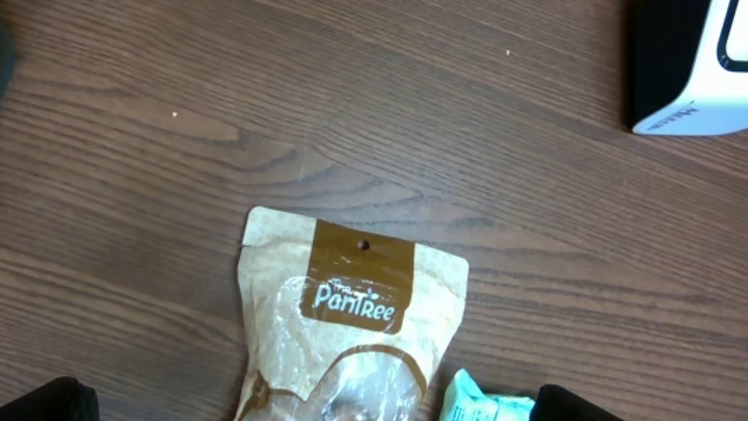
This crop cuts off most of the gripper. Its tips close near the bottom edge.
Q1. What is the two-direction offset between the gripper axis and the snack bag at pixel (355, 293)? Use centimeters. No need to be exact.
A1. right: 3 centimeters, down: 8 centimeters

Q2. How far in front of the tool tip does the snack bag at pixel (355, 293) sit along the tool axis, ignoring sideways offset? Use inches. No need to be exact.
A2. 7 inches

